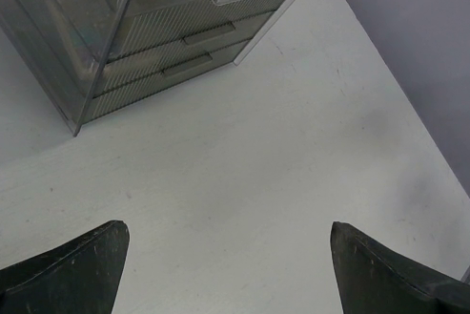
What distance is the drawer at <111, 101> from the robot's fingertips? Reply in plain English. -> The fingertips are 25.9 centimetres from the drawer at <111, 101>.
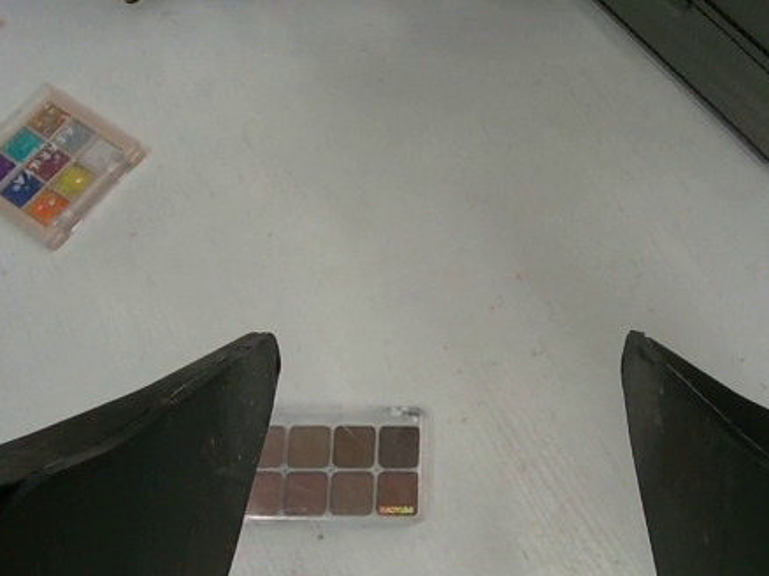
What distance is the square eyeshadow palette at <53, 160> from the robot's fingertips? Reply in plain English. -> The fingertips are 32.3 centimetres from the square eyeshadow palette at <53, 160>.
